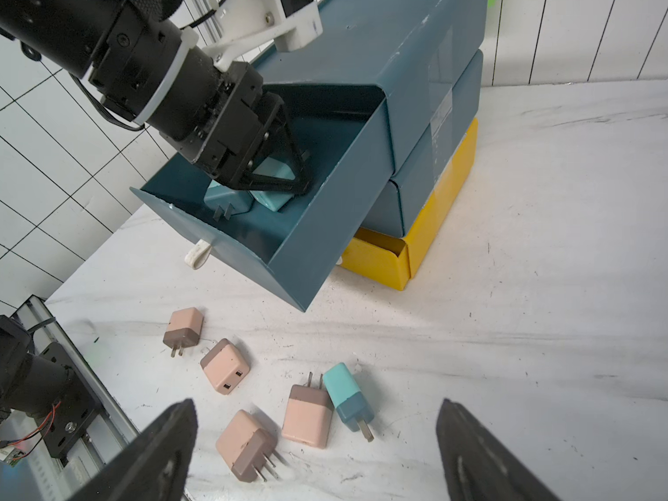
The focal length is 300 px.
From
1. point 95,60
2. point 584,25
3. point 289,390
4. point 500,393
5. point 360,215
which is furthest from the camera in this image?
point 584,25

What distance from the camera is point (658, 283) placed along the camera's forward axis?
292 mm

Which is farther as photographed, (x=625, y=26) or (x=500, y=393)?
(x=625, y=26)

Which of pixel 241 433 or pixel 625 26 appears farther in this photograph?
pixel 625 26

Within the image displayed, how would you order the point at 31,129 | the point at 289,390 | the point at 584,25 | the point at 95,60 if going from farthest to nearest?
the point at 31,129 > the point at 584,25 > the point at 289,390 > the point at 95,60

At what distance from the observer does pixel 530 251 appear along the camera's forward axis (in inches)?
13.52

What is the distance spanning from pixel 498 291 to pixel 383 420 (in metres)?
0.174

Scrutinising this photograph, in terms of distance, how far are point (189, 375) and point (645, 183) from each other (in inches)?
22.92

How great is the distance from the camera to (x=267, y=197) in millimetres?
250

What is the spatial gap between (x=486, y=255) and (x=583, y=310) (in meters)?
0.097

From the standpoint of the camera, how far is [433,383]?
0.291 meters

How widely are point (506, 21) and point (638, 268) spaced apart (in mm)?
419

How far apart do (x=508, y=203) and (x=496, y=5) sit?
1.102 ft

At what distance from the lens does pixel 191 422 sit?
91 mm

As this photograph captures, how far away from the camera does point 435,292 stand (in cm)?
34.6

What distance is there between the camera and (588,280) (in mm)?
308

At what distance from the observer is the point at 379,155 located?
22.0 cm

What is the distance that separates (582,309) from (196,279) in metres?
0.498

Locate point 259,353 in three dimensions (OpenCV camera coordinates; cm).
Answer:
(-9.3, 11.8, 36.1)

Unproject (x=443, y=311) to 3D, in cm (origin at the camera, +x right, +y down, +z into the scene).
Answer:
(11.8, 6.2, 33.0)

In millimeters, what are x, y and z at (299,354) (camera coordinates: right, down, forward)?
(-42, 115, 346)

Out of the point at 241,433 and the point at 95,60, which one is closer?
the point at 95,60

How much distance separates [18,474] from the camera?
0.350 metres
